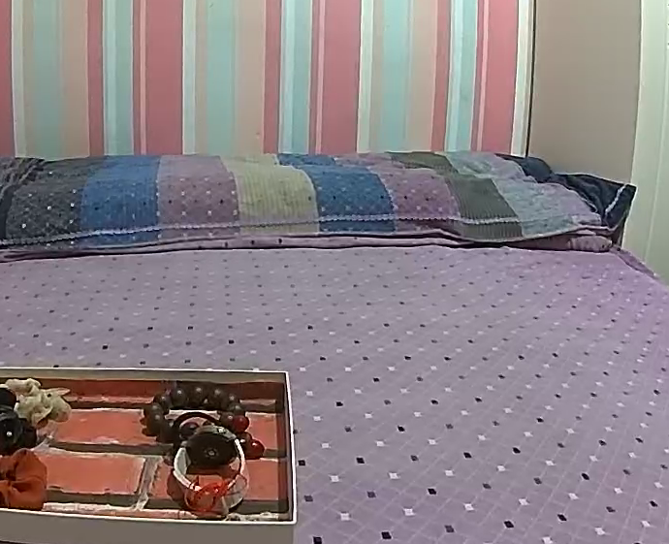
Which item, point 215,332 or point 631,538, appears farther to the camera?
point 215,332

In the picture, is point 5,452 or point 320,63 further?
point 320,63

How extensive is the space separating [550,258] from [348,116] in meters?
0.823

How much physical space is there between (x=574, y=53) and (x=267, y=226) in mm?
1123

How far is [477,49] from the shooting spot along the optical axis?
6.140 feet

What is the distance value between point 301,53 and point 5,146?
0.965 meters

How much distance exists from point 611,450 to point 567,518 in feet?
0.464

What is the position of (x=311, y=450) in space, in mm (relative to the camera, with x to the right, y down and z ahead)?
(-20, 163, 533)

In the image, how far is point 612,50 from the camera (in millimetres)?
1450

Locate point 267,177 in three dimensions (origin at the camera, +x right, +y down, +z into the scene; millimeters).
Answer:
(-142, -208, 1297)

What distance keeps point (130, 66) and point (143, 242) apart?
82.2 cm

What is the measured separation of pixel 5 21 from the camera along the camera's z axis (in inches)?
61.95

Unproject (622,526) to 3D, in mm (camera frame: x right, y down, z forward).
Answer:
(257, 202, 442)

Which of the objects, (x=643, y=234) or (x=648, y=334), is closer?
(x=648, y=334)

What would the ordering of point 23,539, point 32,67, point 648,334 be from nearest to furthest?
point 23,539
point 648,334
point 32,67

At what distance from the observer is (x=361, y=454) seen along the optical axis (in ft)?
1.746

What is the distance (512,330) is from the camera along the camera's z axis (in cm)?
85.7

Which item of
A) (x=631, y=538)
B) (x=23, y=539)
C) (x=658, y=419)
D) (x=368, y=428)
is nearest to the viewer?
(x=23, y=539)

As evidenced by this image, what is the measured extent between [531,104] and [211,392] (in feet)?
5.630

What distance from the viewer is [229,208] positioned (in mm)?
1228

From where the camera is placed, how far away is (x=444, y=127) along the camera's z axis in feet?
6.325

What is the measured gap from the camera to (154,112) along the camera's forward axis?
5.748ft

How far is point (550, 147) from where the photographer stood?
5.996ft
